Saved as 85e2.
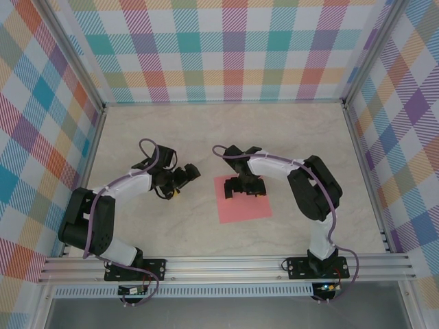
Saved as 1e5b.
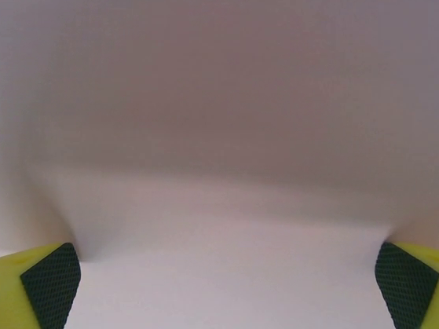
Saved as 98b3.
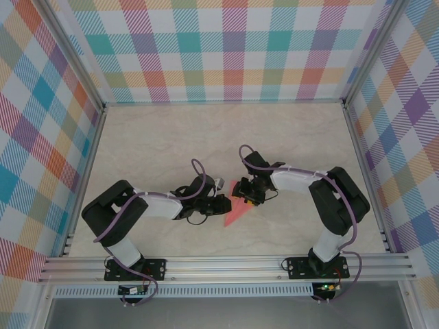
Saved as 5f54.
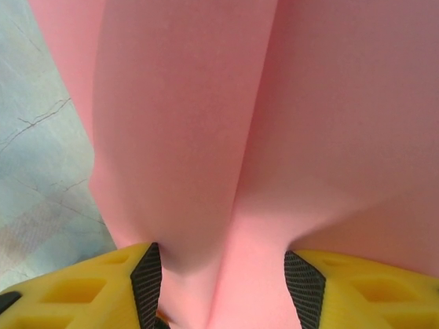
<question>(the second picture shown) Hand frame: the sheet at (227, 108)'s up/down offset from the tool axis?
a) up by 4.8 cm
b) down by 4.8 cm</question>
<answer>a</answer>
